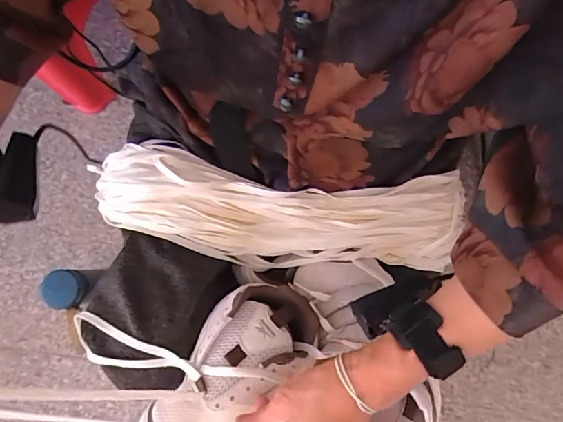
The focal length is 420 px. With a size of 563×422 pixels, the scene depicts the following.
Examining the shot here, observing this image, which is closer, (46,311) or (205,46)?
(205,46)

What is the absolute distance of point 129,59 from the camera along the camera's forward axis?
482mm

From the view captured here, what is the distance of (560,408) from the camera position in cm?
84.6

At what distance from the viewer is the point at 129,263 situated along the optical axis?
427 millimetres

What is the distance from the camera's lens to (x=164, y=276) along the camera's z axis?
17.20 inches

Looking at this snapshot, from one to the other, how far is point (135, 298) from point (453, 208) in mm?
371

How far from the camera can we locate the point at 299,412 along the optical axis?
1.027 ft

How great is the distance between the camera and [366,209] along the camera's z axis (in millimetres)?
479

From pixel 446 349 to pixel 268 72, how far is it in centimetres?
23.1

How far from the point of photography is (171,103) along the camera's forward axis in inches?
17.35

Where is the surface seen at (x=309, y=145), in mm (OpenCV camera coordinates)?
(25, -58, 375)

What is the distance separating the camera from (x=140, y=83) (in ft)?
1.58

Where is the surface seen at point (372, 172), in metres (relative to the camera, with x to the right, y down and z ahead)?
(0.093, -0.039, 0.432)

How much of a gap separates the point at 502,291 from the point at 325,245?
0.718 feet

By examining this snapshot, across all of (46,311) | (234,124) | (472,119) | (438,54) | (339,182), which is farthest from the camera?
(46,311)

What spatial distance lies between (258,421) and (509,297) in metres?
0.22

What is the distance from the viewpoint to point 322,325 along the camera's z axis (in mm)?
443

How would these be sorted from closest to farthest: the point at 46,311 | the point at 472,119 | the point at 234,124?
the point at 472,119 < the point at 234,124 < the point at 46,311

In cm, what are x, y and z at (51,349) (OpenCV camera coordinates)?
(-47.2, 28.5, 85.5)

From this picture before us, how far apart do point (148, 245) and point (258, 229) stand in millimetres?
117

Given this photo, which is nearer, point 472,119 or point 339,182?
point 472,119

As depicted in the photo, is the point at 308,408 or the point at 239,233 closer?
the point at 308,408

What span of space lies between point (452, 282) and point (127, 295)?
304mm
